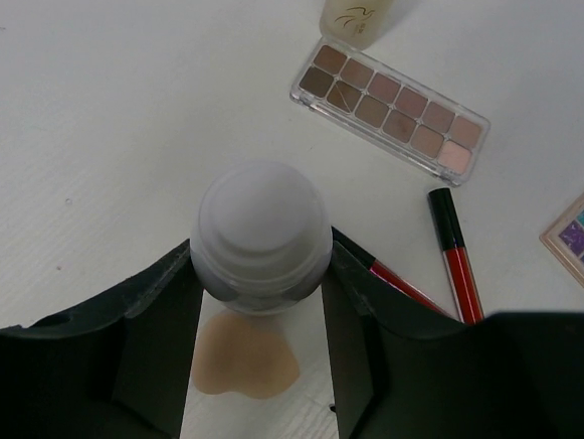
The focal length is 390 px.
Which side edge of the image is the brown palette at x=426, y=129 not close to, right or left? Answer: left
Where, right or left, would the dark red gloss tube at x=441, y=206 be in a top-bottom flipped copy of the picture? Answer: right
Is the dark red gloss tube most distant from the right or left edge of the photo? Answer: left
